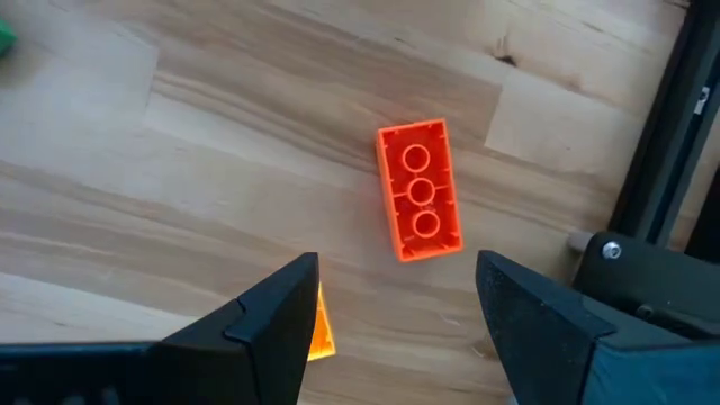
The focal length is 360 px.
**To help someone find the orange block near (413,145), should I tell them to look right of the green block near (8,37) in the image?
A: yes B: no**
A

**Putting the orange block near (413,145) into the spot the green block near (8,37) currently occupies means moving it which way in the image, right or left?
A: left B: right**
A

